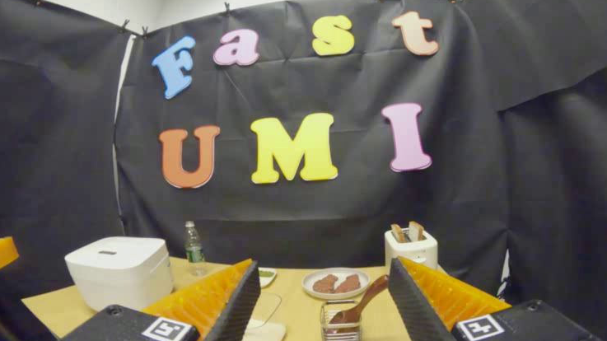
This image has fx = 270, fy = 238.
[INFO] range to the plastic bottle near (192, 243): 81.3 centimeters
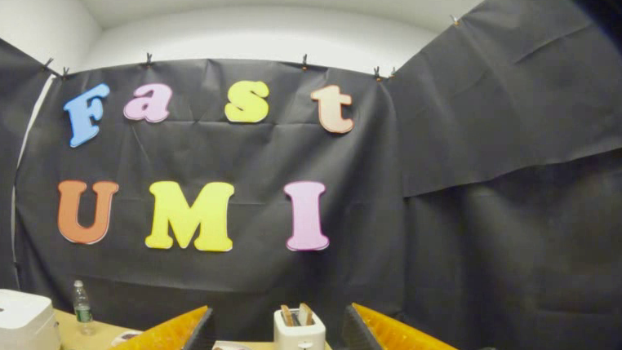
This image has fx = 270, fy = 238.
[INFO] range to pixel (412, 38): 159.0 centimeters
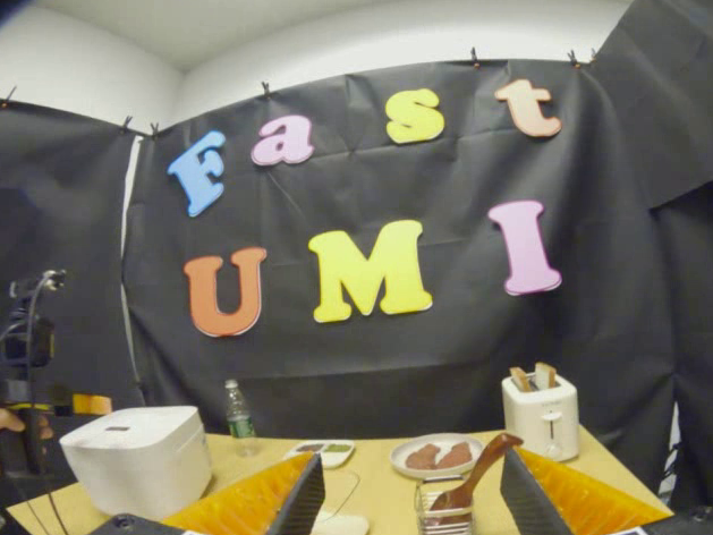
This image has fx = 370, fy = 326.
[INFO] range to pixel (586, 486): 8.5 centimeters
